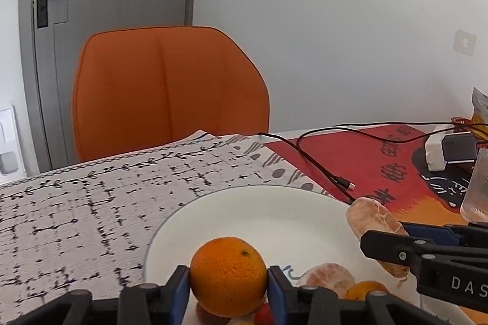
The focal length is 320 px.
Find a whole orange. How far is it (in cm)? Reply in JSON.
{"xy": [228, 276], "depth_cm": 13.7}
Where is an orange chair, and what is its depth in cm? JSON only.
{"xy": [165, 89], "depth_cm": 68.7}
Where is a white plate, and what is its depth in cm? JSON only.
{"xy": [233, 208], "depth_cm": 28.6}
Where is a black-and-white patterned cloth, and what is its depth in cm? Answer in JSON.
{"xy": [23, 229], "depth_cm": 26.7}
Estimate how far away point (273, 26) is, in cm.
103.7
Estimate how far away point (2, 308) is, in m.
0.190
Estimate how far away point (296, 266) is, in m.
0.262
